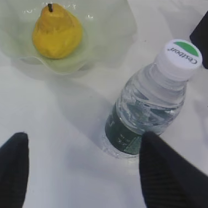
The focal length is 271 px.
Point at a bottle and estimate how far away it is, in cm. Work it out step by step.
Location: (150, 102)
Edges: (130, 78), (175, 118)
Apparent size = √((175 − 130)² + (118 − 78)²) = 60 px
Actual size ≈ 5.6 cm
Depth = focal length × actual size ÷ apparent size = 271 × 5.6 ÷ 60 = 25.3 cm
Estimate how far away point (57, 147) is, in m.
0.337
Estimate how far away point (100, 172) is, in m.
0.328
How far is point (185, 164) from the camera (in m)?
0.090
